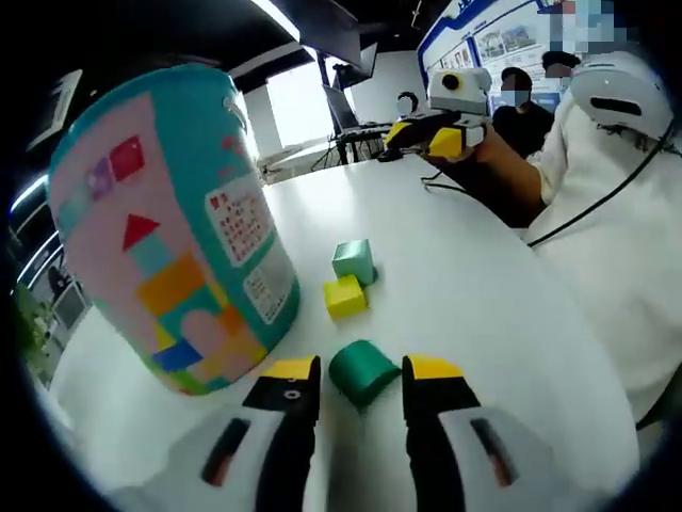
From the look of it, the green block at (x=352, y=260) is 182 mm from the camera.
In reality, the small yellow block at (x=344, y=298) is 28 mm wide.
Checking the small yellow block at (x=344, y=298) against the teal-and-pink toy bucket, the one with less depth is the teal-and-pink toy bucket.
